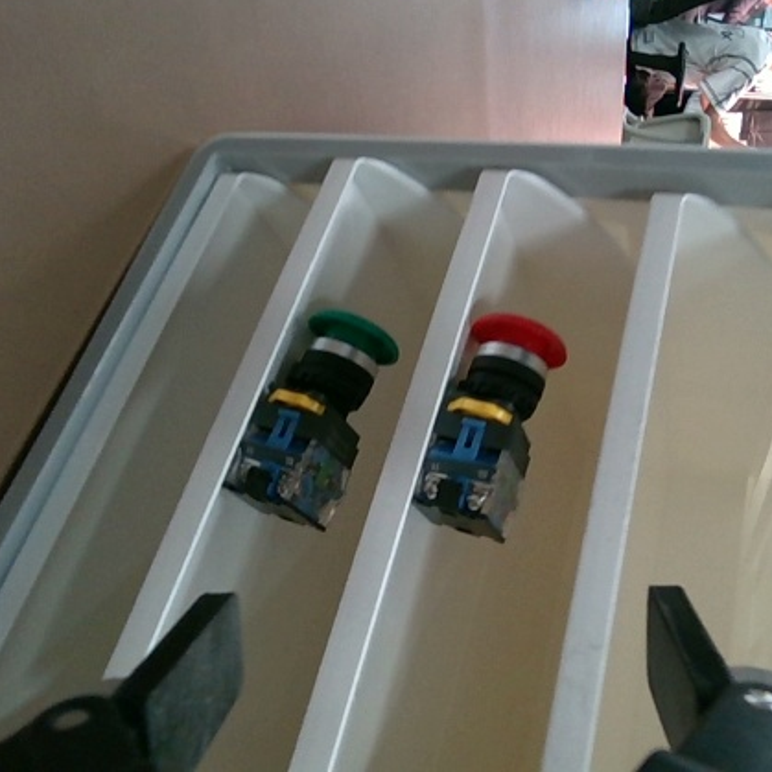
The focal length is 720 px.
How should I move — left/right, up/down — so the gripper aims at the green-capped button at pixel (317, 441), in inches? Left: 2.0 inches / up: 0.7 inches
Question for the scene: gripper goes 2.3 inches ahead in its facing direction — is the green-capped button at pixel (317, 441) still beyond it? Yes
Find: distance between gripper tips and the red-capped button at pixel (487, 433). Answer in inches. 3.4 inches
